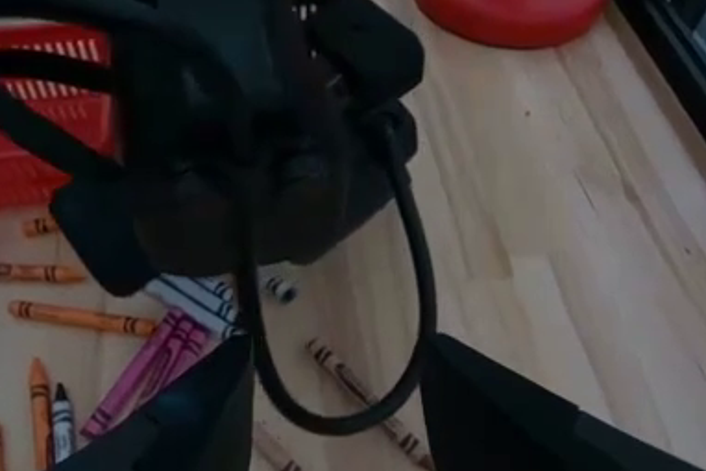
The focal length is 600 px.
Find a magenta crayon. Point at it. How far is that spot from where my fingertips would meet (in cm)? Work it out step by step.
Where the fingertips would meet: pixel (342, 359), depth ≈ 10.9 cm
Magenta crayon: pixel (126, 390), depth ≈ 30.2 cm
Forward = object depth - fingertip depth = 30.2 - 10.9 = 19.3 cm
Right of the fingertips ≈ -9.0 cm
Down from the fingertips ≈ 4.9 cm
Straight-line distance = sqrt(forward^2 + right^2 + down^2) = sqrt(19.3^2 + (-9.0)^2 + 4.9^2) = 21.9 cm
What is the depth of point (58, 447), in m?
0.287
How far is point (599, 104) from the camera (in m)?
0.413
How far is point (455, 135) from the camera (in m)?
0.399
